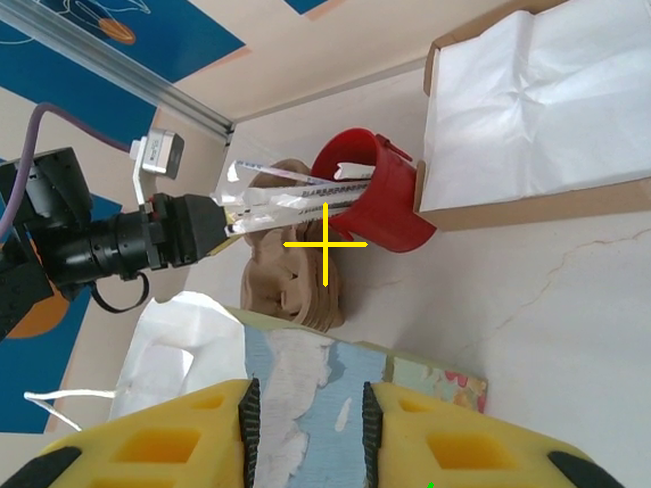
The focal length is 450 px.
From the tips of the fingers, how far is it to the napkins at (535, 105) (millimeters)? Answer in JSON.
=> {"value_mm": 387}
